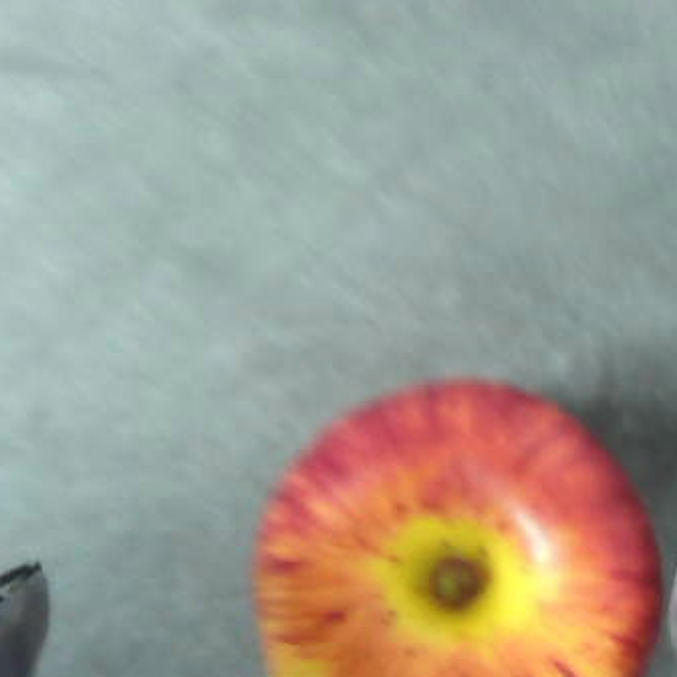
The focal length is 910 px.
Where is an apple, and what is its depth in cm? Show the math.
Position in the image: (456, 583)
Edge pixels: (259, 613), (659, 569)
Size in pixels = √((659 - 259)² + (613 - 569)²) = 402 px
Actual size ≈ 6.1 cm
Depth = focal length · actual size / size in pixels = 910 · 6.1 / 402 = 13.8 cm
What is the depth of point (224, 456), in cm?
21.7
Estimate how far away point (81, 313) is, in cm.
23.8
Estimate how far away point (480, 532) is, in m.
0.14
